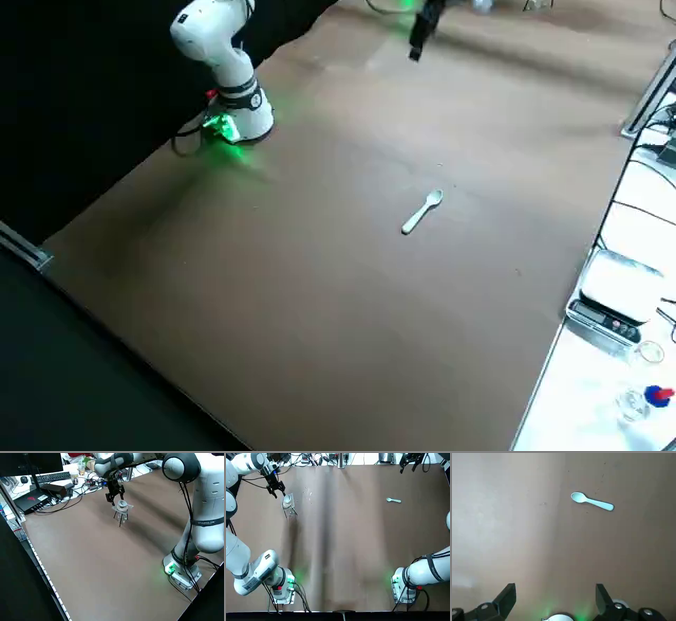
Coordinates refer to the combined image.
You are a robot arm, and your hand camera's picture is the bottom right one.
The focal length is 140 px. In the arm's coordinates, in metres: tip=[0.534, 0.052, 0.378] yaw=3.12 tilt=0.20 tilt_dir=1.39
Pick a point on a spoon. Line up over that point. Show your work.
Spoon: pixel (592, 501)
Spot straight below the gripper: (565, 521)
Error right in the image ≈ 0.095 m
Error up in the image ≈ 0.073 m
Image right, in the arm's axes = (cos(yaw), sin(yaw)) = (cos(3.12), sin(3.12)) = (-1.000, 0.022)
Image up, in the arm's axes = (-sin(yaw), cos(yaw)) = (-0.022, -1.000)
Move = error right × image right + error up × image up = 0.095 × (-1.000, 0.022) + 0.073 × (-0.022, -1.000) = (-0.097, -0.071) m
Target = tip + move = (0.534, 0.052) + (-0.097, -0.071) = (0.437, -0.019) m
Length of the move = √((-0.097)² + (-0.071)²) = 0.120 m
Already lined up (within 0.02 m)? 0.120 ≥ 0.02, so no
